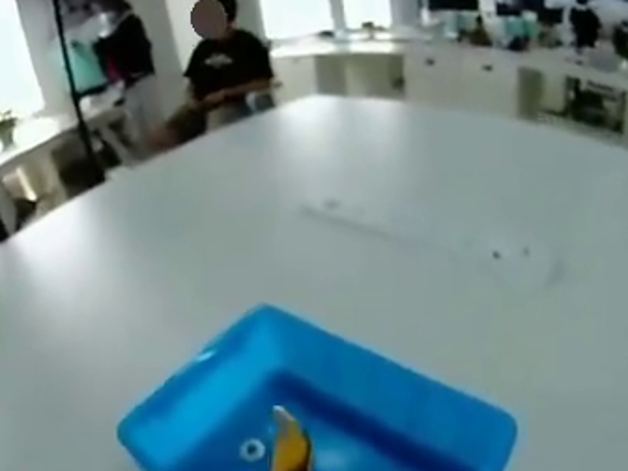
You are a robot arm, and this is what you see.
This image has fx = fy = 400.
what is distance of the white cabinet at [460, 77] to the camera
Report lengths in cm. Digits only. 192.2
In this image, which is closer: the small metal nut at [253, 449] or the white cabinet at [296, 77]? small metal nut
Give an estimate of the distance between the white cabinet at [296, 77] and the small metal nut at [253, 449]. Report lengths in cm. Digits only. 287.7
